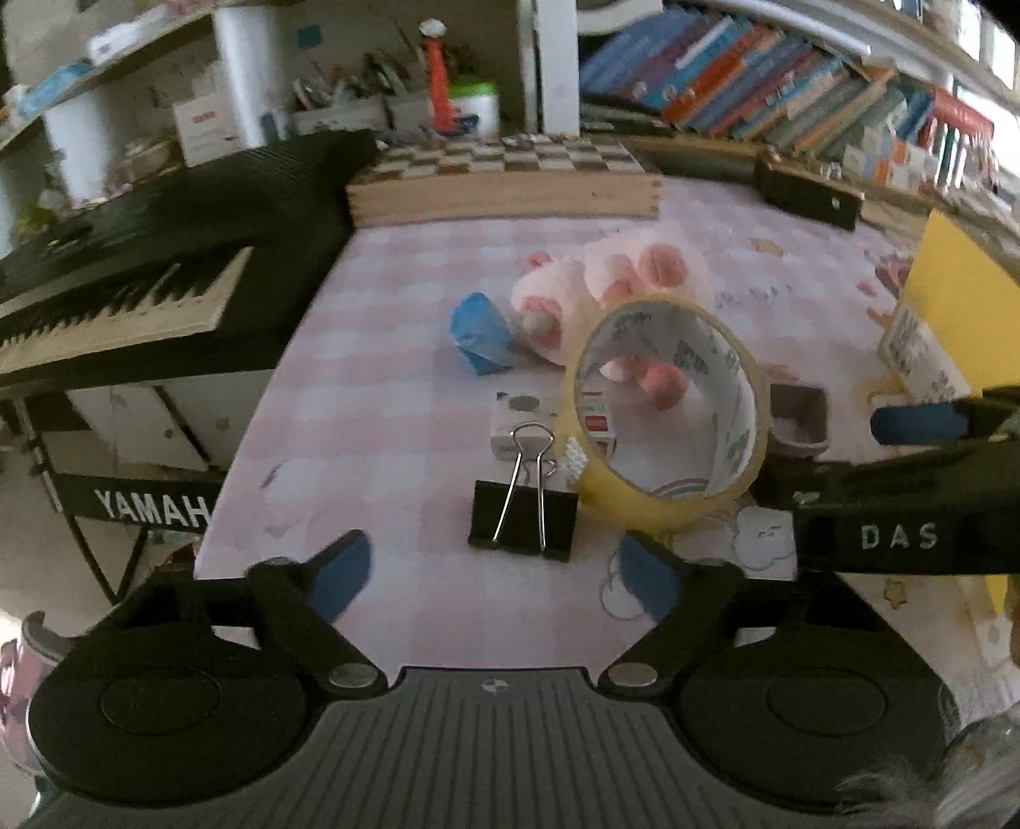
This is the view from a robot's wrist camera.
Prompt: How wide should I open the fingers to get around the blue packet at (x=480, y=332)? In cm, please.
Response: 4.7

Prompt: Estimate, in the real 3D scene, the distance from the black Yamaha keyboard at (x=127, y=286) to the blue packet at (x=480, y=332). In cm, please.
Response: 41.0

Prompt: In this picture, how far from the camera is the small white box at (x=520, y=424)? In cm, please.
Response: 22.5

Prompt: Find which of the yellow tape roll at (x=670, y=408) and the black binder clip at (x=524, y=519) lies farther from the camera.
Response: yellow tape roll

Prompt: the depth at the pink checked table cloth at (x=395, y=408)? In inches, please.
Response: 9.8

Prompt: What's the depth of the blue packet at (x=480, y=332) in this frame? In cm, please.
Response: 24.8

